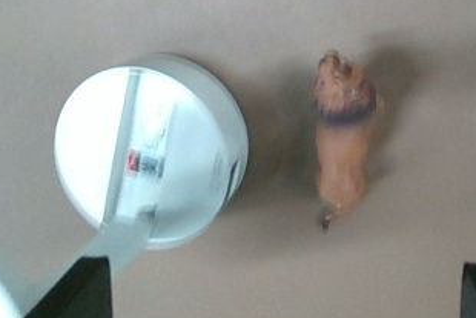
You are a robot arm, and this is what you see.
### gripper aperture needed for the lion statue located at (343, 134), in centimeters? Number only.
3.1

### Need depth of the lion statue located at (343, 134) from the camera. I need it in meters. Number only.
0.307

